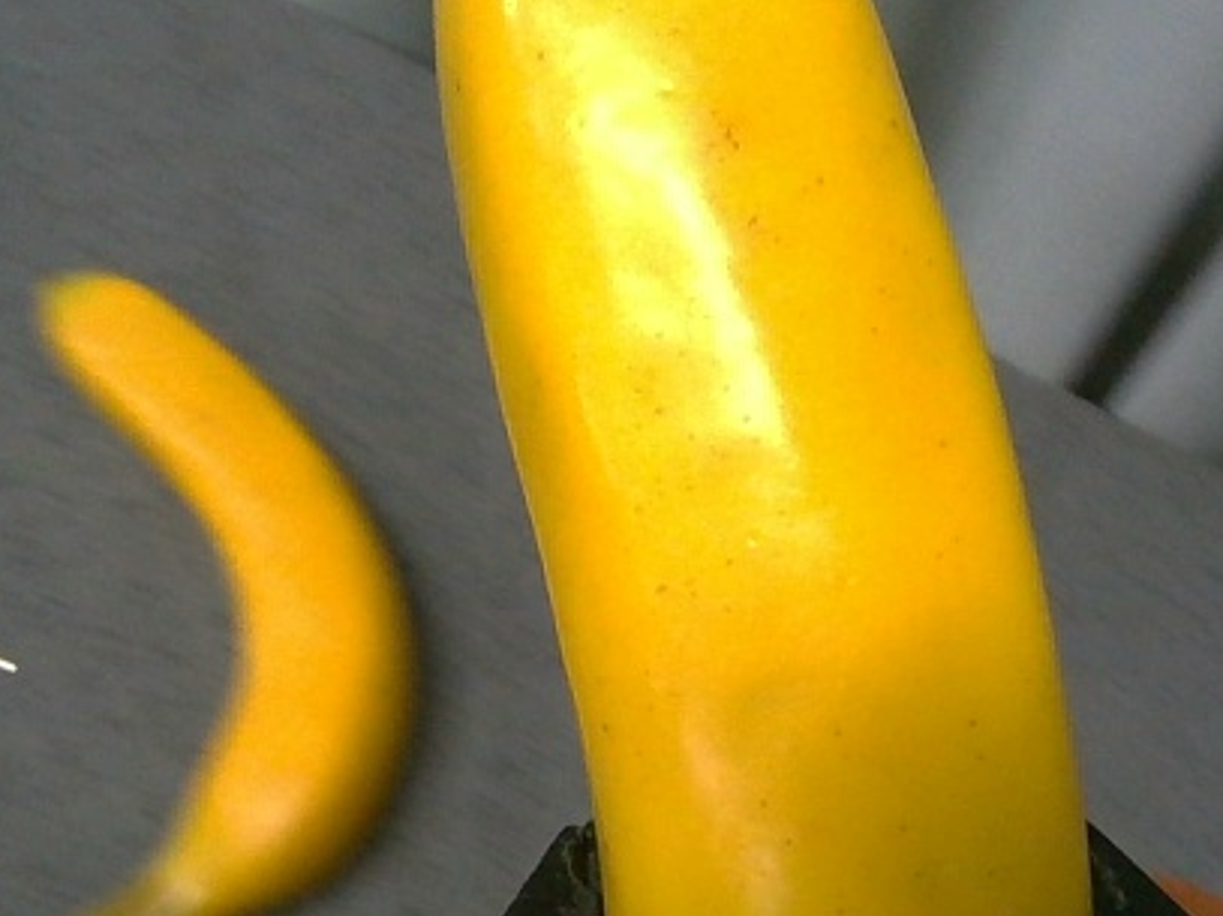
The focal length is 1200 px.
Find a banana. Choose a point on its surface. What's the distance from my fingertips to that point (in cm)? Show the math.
Where the fingertips would meet: pixel (774, 850), depth ≈ 10.0 cm
Banana: pixel (749, 394), depth ≈ 7.6 cm
Ahead = object depth − fingertip depth = 7.6 − 10.0 = -2.4 cm
Right of the fingertips ≈ -0.3 cm
Down from the fingertips ≈ -3.4 cm
Straight-line distance = √(ahead² + right² + down²) = √((-2.4)² + (-0.3)² + (-3.4)²) = 4.2 cm
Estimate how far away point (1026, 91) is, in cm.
38.2
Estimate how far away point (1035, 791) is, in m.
0.077
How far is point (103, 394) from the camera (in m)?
0.315
